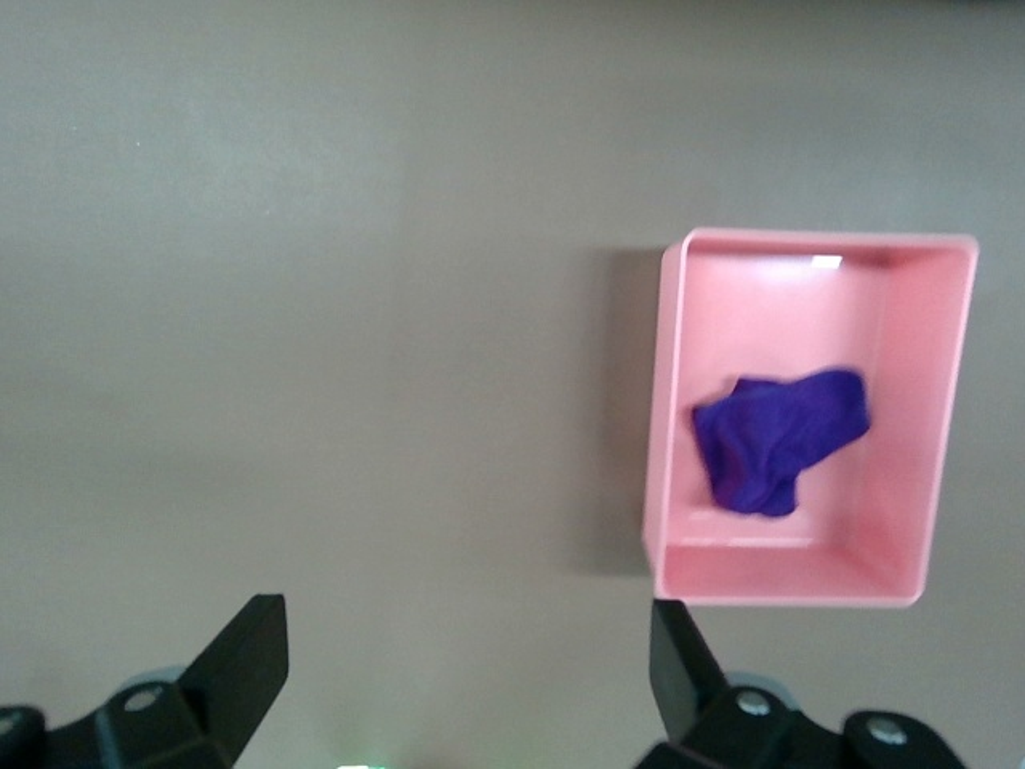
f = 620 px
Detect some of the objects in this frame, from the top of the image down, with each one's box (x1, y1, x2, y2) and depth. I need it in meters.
1. pink plastic bin: [644, 229, 979, 607], 0.589 m
2. purple cloth: [692, 368, 870, 516], 0.594 m

